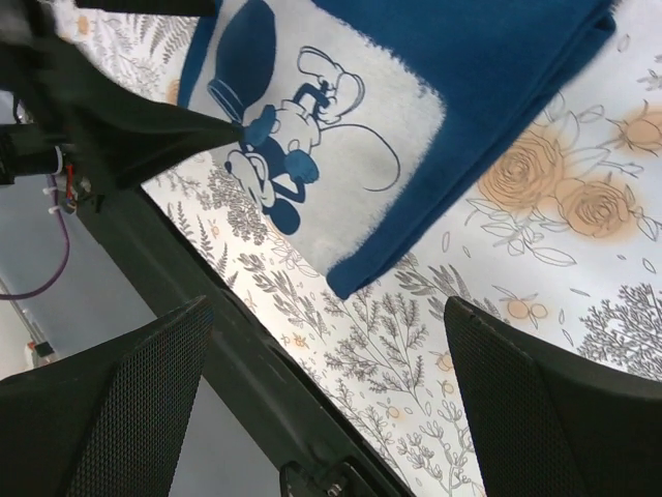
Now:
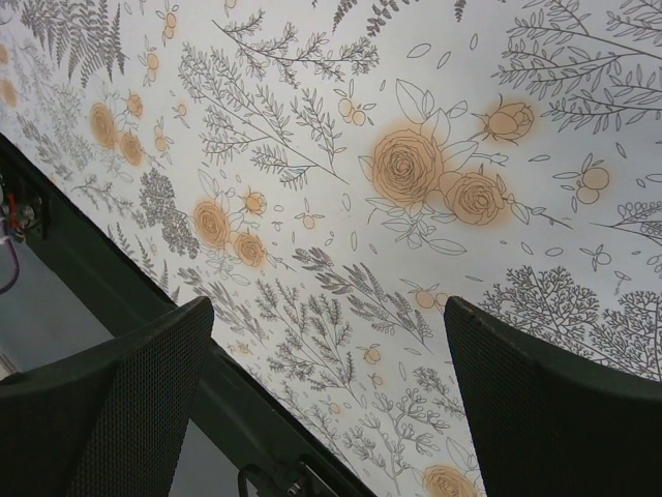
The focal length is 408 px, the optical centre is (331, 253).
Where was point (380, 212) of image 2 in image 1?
[480, 214]
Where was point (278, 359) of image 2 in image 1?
[337, 356]
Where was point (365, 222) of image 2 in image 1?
[462, 223]
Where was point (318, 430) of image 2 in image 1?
[370, 432]
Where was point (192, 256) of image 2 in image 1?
[258, 242]
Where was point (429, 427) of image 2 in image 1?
hidden
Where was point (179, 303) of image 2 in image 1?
[234, 289]
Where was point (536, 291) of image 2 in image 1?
[652, 312]
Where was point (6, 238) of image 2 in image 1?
[56, 208]
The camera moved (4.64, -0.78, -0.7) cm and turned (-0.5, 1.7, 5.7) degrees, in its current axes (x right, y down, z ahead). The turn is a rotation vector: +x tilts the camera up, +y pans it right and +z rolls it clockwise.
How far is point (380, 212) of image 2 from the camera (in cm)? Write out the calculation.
Same point in image 1: (480, 214)
Lens distortion: small
Without the rotation = (480, 214) rotated by (0.5, -1.7, -5.7) degrees = (462, 197)
Parallax in x = 462 - 380 = 82 px
Pixels from centre = 462 - 331 = 131 px
Depth = (focal length * move right - pixels from centre * move ahead) / parallax = (408 * 4.64 - 131 * (-0.7)) / 82 = (1893.12 - (-91.7)) / 82 = 1984.82 / 82 = 24.2 cm
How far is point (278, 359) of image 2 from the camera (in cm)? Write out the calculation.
Same point in image 1: (337, 356)
Lens distortion: small
Without the rotation = (337, 356) rotated by (0.5, -1.7, -5.7) degrees = (335, 352)
Parallax in x = 335 - 278 = 57 px
Pixels from centre = 335 - 331 = 4 px
Depth = (focal length * move right - pixels from centre * move ahead) / parallax = (408 * 4.64 - 4 * (-0.7)) / 57 = (1893.12 - (-2.8)) / 57 = 1895.92 / 57 = 33.3 cm
